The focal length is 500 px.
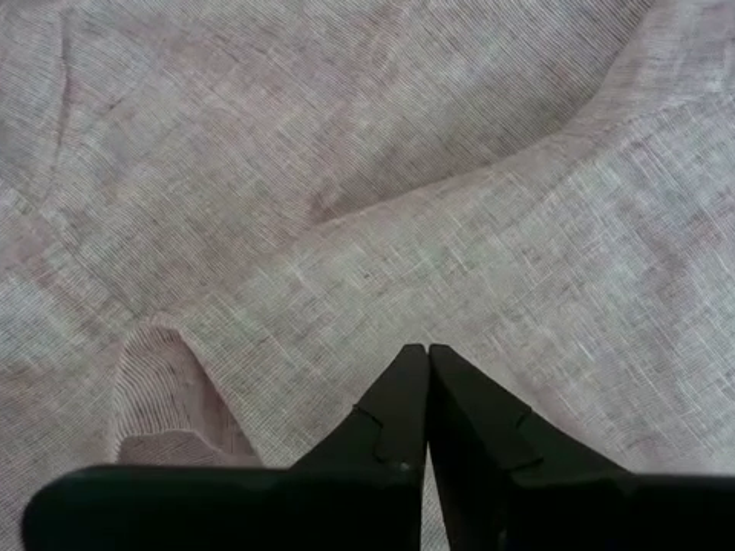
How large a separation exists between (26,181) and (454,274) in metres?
0.172

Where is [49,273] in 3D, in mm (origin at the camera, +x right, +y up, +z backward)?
(-115, 1, -177)

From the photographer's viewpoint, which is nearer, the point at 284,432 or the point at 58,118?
the point at 284,432

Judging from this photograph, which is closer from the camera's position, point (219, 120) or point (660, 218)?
point (660, 218)

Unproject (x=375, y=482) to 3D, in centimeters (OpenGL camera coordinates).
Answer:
(0.1, -1.5, -3.4)

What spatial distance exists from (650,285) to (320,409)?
11.3 cm

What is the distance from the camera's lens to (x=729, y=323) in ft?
0.518

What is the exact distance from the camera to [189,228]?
194 millimetres

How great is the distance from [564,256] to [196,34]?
0.166 m

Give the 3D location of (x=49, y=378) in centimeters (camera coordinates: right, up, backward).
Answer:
(-11.1, -3.6, -17.0)

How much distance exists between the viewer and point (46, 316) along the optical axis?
174 millimetres

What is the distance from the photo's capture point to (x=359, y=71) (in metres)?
0.201

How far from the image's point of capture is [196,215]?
0.196m

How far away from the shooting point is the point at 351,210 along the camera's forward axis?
20.1 centimetres

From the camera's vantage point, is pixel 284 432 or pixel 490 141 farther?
pixel 490 141

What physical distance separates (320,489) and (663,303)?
0.161m

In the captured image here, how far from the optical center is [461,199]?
168 millimetres

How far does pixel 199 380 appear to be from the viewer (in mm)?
144

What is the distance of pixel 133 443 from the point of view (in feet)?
0.424

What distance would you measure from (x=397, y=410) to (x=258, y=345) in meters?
0.086

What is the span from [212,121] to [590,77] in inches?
5.99
